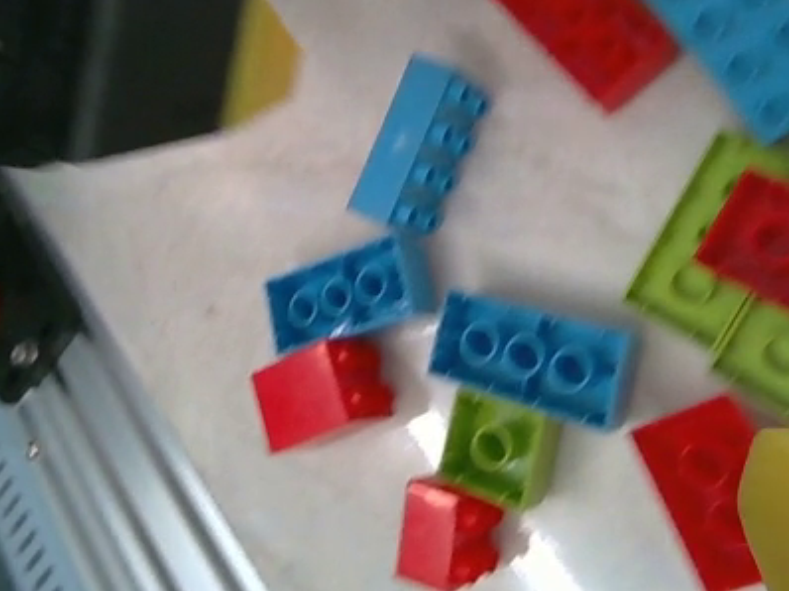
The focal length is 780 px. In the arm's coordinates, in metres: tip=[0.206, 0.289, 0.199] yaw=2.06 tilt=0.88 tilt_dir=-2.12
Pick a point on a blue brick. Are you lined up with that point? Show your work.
Blue brick: pixel (567, 367)
Where the gripper would land if lowered vertically: (644, 423)
Gap right in the image ≈ -0.023 m
Gap up in the image ≈ 0.017 m
Image right, in the arm's axes = (cos(yaw), sin(yaw)) = (cos(2.06), sin(2.06)) = (-0.470, 0.883)
Image up, in the arm's axes = (-sin(yaw), cos(yaw)) = (-0.883, -0.470)
Move = gap right × image right + gap up × image up = -0.023 × (-0.470, 0.883) + 0.017 × (-0.883, -0.470) = (-0.004, -0.028) m
Target = tip + move = (0.206, 0.289) + (-0.004, -0.028) = (0.202, 0.261) m
Distance to move = √((-0.004)² + (-0.028)²) = 0.028 m
Lined up (within 0.02 m)? 0.028 ≥ 0.02, so no
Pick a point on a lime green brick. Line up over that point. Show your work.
Lime green brick: pixel (500, 445)
Where the gripper would land if lowered vertically: (644, 423)
Gap right in the image ≈ -0.049 m
Gap up in the image ≈ -0.008 m
Image right, in the arm's axes = (cos(yaw), sin(yaw)) = (cos(2.06), sin(2.06)) = (-0.470, 0.883)
Image up, in the arm's axes = (-sin(yaw), cos(yaw)) = (-0.883, -0.470)
Move = gap right × image right + gap up × image up = -0.049 × (-0.470, 0.883) + (-0.008) × (-0.883, -0.470) = (0.030, -0.040) m
Target = tip + move = (0.206, 0.289) + (0.030, -0.040) = (0.236, 0.249) m
Distance to move = √(0.030² + (-0.040)²) = 0.050 m
Lined up before the move (within 0.02 m)? 0.050 ≥ 0.02, so no
